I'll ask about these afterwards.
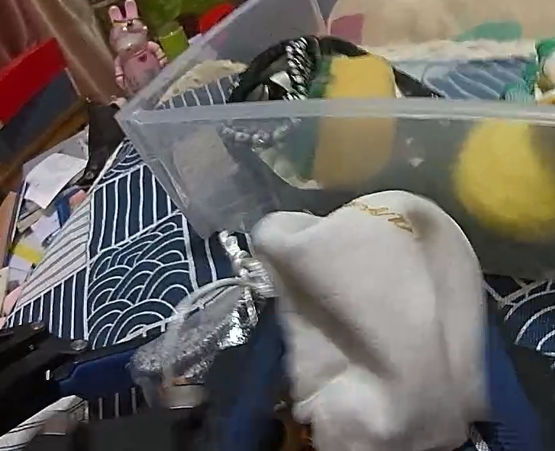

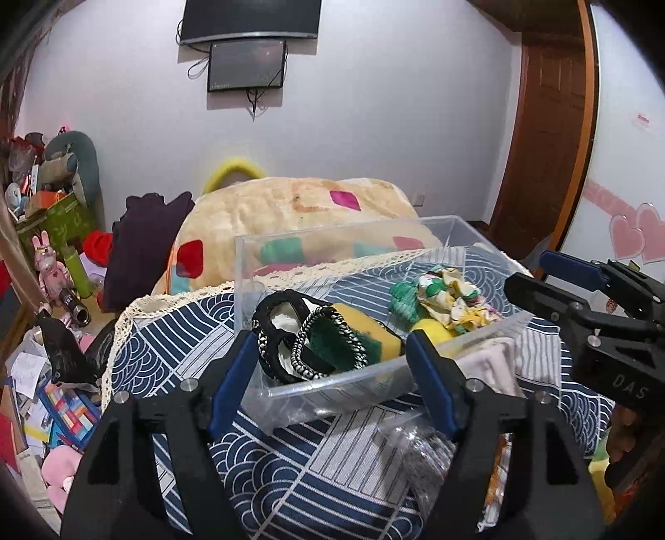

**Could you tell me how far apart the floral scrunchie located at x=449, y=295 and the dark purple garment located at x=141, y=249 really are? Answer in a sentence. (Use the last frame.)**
I get 25.4 inches.

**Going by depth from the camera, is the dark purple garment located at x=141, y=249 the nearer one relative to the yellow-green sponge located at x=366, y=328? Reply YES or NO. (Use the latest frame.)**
NO

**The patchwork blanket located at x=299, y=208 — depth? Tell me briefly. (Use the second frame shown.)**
Roughly 25.5 inches from the viewpoint.

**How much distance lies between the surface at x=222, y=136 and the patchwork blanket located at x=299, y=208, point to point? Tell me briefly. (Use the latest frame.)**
roughly 36.6 inches

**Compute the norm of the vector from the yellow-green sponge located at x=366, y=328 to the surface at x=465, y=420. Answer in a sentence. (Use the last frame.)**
It comes to 4.5 inches.

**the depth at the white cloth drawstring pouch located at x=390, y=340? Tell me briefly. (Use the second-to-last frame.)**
Around 3.6 inches.

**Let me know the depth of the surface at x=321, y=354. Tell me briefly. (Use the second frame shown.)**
Roughly 7.1 inches.

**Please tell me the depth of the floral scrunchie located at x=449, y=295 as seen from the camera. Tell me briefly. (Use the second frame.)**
Looks like 7.8 inches.

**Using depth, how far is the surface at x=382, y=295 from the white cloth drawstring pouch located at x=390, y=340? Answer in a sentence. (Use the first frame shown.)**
My estimate is 0.4 inches.

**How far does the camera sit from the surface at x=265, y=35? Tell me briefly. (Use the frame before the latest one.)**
9.2 inches or so.

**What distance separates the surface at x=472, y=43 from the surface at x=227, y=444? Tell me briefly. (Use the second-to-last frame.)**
About 10.0 inches.

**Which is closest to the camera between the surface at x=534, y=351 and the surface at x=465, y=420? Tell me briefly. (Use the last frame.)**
Should be the surface at x=465, y=420.

